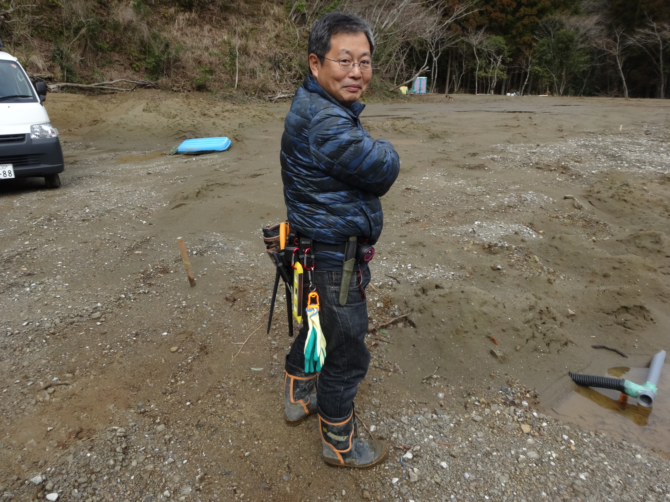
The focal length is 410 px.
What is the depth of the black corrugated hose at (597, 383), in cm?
255.7
